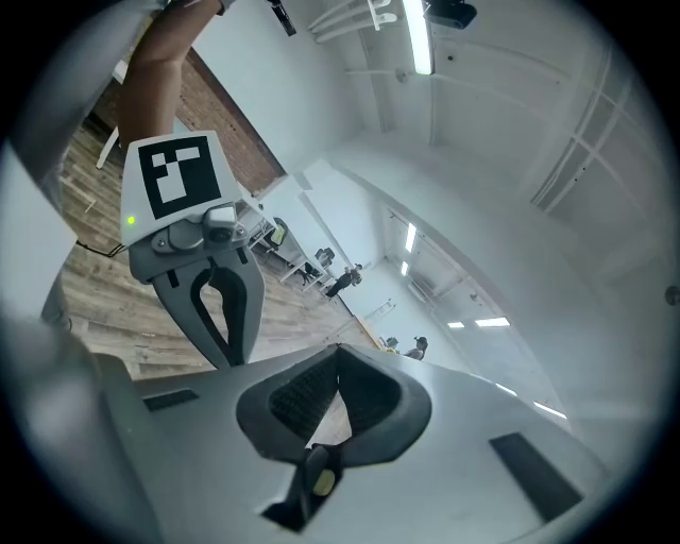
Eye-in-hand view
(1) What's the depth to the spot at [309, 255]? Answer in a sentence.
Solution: The spot at [309, 255] lies at roughly 4168 mm from the camera.
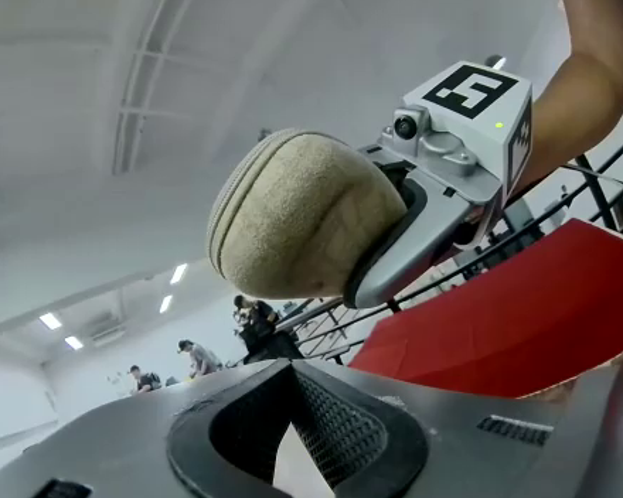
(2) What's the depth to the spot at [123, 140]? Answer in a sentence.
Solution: The spot at [123, 140] lies at roughly 1868 mm from the camera.
